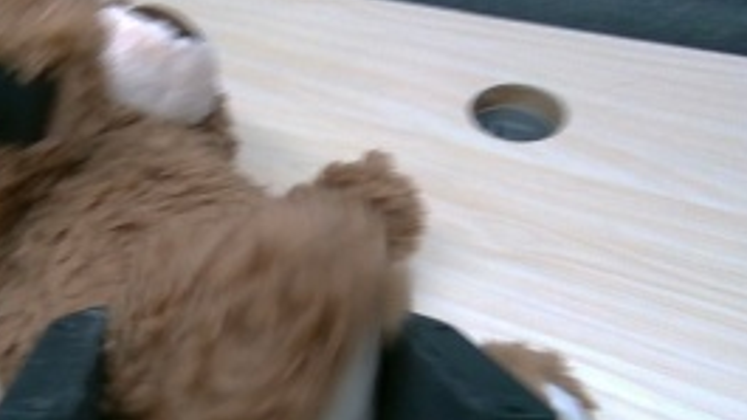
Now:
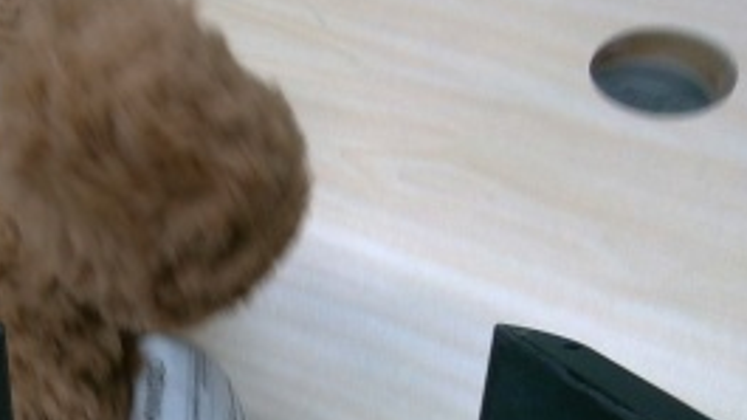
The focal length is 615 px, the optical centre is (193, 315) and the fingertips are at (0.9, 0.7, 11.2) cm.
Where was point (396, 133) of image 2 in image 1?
[332, 152]
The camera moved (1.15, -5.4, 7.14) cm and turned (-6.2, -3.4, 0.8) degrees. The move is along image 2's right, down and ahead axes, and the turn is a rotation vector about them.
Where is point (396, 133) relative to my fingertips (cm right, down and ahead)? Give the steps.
In image 1: (332, 152)
Lens distortion: small
Without the rotation = (332, 152) rotated by (6.2, 3.4, -0.8) degrees = (374, 73)
Shift in y = 73 - 133 = -60 px
Pixels from centre = 73 - 315 = -242 px
Depth = (focal length · move down - pixels from centre · move ahead) / shift = (615 · (-5.4) - (-242) · 7.14) / (-60) = (-3321 - (-1727.88)) / (-60) = -1593.12 / (-60) = 26.6 cm
Right of the camera = (x - centre x) · depth / focal length = (396 - 193) · 26.6 / 615 = 8.8 cm
Down from the camera = (y - centre y) · depth / focal length = (133 - 315) · 26.6 / 615 = -7.9 cm
From the fingertips = (right, down, depth) - fingertips = (8.8, -7.9, 26.6) - (0.9, 0.7, 11.2) = (7.9, -8.6, 15.4) cm
Would closing now pinch that exact spot? no
